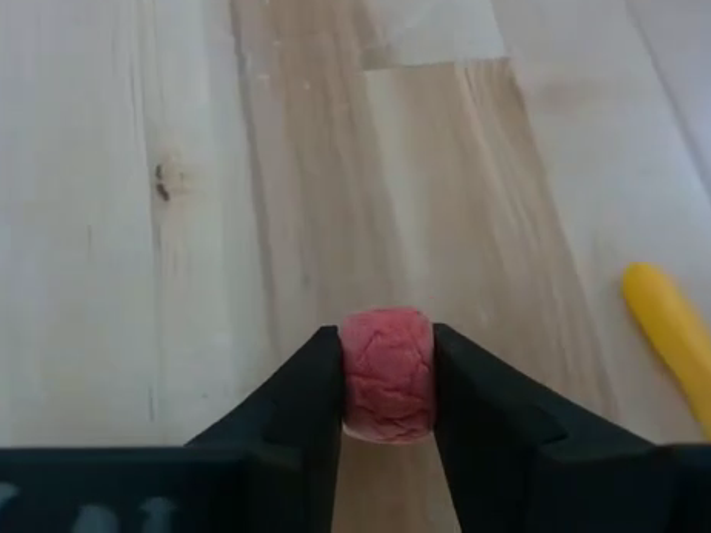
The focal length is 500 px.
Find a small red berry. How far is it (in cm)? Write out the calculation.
Position in the image: (387, 373)
Endpoints: (385, 308), (392, 442)
Apparent size = √((392 − 385)² + (442 − 308)²) = 134 px
Physical size ≈ 2.6 cm
Depth = focal length × physical size ÷ apparent size = 500 × 2.6 ÷ 134 = 9.7 cm
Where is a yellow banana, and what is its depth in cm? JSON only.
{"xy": [696, 356], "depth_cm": 11.4}
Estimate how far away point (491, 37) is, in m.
0.150
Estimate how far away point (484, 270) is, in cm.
12.7
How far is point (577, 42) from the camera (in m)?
0.151
